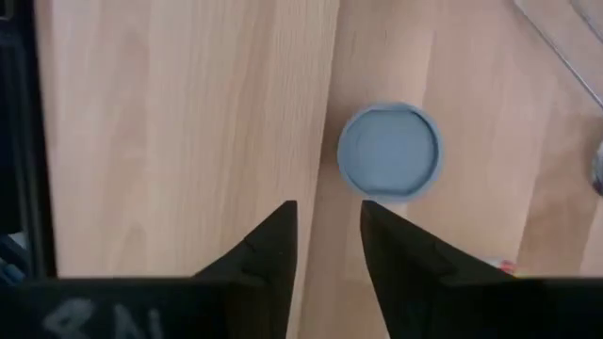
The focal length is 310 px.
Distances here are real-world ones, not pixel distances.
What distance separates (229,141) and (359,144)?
0.288 ft

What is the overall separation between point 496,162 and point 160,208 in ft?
0.846

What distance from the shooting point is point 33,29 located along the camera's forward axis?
263 millimetres

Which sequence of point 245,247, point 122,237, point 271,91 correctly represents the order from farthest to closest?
point 122,237 → point 271,91 → point 245,247

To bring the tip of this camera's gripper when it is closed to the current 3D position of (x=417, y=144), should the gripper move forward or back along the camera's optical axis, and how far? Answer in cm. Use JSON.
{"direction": "forward", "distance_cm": 7.8}

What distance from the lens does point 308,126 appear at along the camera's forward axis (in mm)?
203

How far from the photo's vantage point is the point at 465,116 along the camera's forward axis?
0.765ft

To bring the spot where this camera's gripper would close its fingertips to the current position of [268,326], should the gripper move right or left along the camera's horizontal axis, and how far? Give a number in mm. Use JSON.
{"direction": "left", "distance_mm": 18}

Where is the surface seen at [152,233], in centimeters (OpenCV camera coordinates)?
(-11.1, 4.7, 22.7)

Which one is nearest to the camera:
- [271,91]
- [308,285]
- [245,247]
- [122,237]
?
[245,247]

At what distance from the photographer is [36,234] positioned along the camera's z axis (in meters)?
0.286

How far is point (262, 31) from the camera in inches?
7.71

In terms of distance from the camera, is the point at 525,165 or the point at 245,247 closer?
the point at 245,247

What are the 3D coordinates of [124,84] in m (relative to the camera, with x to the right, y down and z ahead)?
(-0.122, -0.059, 0.210)

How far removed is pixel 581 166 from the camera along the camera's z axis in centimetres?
23.1

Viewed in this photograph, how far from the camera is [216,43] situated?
20.0 centimetres

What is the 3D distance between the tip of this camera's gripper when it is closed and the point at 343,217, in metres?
0.151

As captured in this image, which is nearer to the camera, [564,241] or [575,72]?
[575,72]

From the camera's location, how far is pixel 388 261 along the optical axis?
0.265 feet

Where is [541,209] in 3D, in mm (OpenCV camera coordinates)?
(190, 32, 239)

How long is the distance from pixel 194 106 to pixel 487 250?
254 millimetres

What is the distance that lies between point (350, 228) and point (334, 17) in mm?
161

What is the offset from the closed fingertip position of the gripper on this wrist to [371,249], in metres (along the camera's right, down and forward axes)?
(0.011, 0.006, -0.017)

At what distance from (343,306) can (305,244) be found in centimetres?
9.3

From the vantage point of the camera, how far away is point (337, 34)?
0.764 ft

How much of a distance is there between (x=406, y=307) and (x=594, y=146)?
0.255 meters
